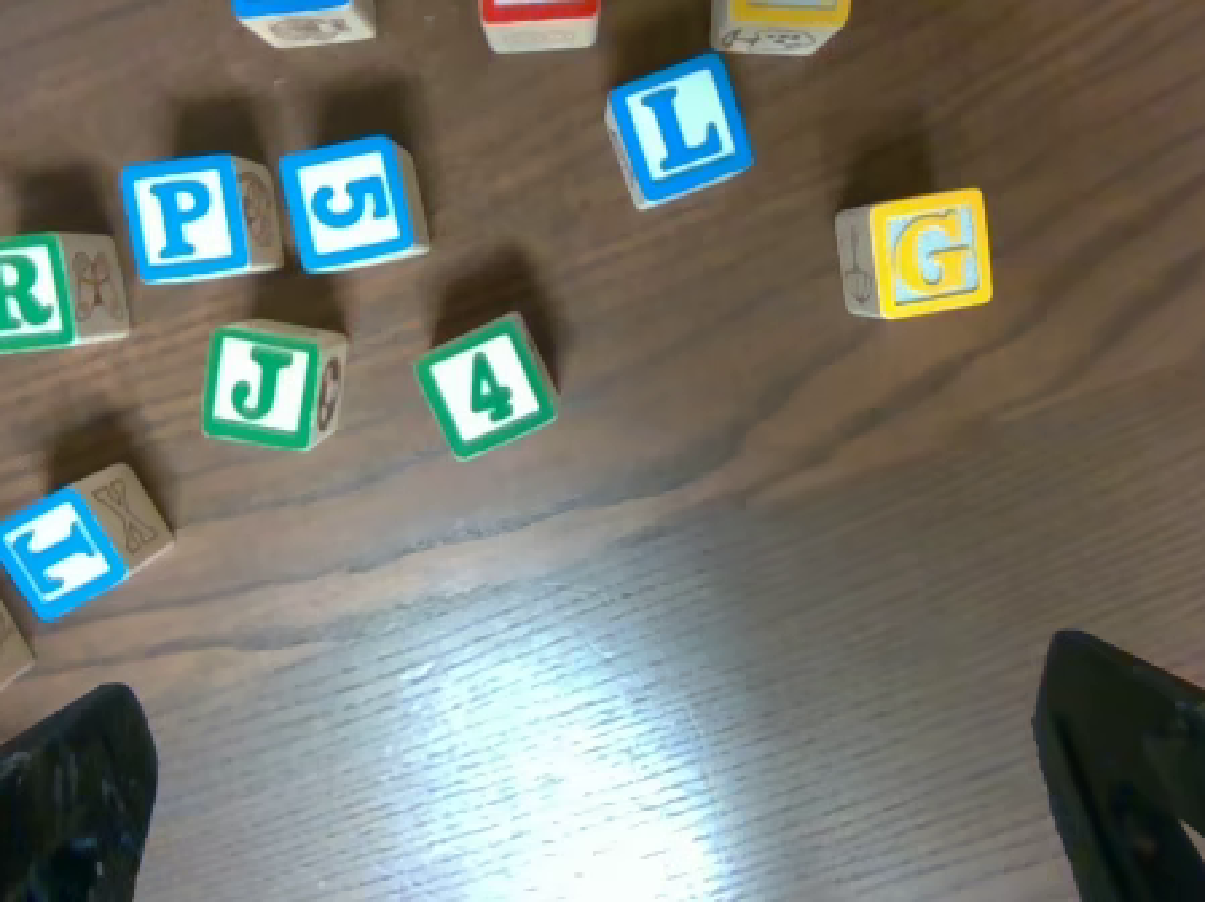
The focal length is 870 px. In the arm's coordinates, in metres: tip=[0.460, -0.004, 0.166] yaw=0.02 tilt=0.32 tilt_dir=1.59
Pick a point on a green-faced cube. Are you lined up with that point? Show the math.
Green-faced cube: pixel (41, 288)
Spot straight below the gripper: (568, 465)
Offset right in the picture ≈ -0.140 m
Offset up in the picture ≈ 0.052 m
Picture right, in the arm's axes = (cos(yaw), sin(yaw)) = (cos(0.02), sin(0.02)) = (1.000, 0.020)
Picture up, in the arm's axes = (-sin(yaw), cos(yaw)) = (-0.020, 1.000)
Move = offset right * picture right + offset up * picture up = -0.140 * (1.000, 0.020) + 0.052 * (-0.020, 1.000) = (-0.141, 0.049) m
New position = tip + move = (0.460, -0.004) + (-0.141, 0.049) = (0.319, 0.045) m
Distance to move = sqrt((-0.141)^2 + 0.049^2) = 0.149 m
Lined up (within 0.02 m)? 0.149 >= 0.02, so no
